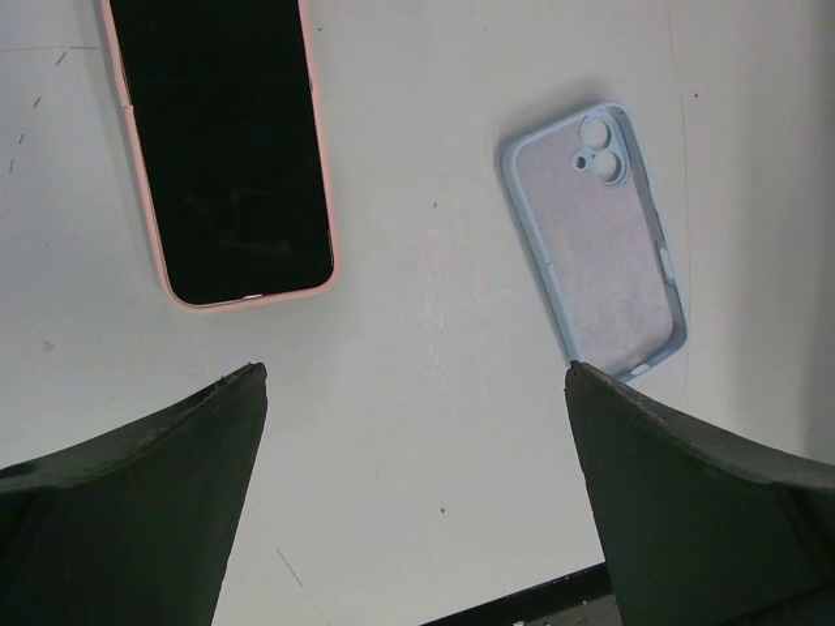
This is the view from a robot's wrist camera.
Q: Give the lateral move that would center the gripper on the phone at [215, 77]. Give it in centimetres. Use signs: + is right.
A: -8.0
Q: How far must the arm move sideways so the gripper is aligned with the pink case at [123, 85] in centimetres? Positive means right.
A: -11.2
Q: What is the forward (approach-axis) distance from the jaw tips to the pink case in centimetres?
A: 11.0
